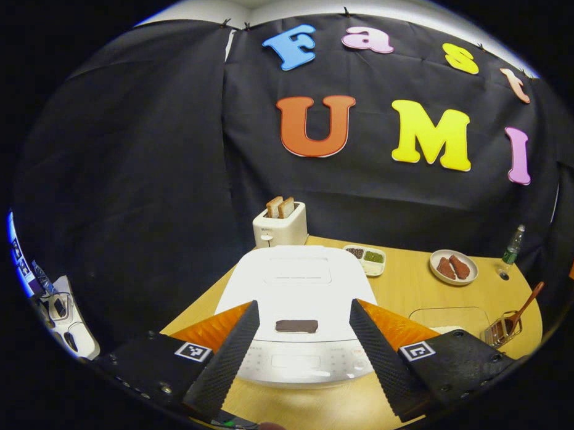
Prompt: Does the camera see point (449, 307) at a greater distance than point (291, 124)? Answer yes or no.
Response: No

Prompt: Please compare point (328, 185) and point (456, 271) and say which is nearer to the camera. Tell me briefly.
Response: Should be point (456, 271).

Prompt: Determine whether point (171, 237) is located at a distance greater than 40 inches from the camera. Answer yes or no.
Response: No

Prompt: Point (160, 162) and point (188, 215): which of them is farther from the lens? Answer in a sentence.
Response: Point (188, 215) sits farther back.

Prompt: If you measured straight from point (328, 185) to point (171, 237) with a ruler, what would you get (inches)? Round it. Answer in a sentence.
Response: I get 27 inches.

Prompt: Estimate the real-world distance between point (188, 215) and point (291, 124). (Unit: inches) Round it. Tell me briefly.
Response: ~24 inches

